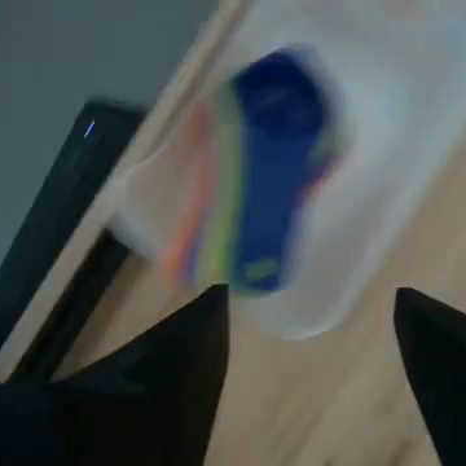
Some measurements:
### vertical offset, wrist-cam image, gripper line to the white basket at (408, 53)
73 millimeters up

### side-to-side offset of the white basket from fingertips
64 millimeters to the right

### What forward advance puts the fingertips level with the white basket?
178 millimeters

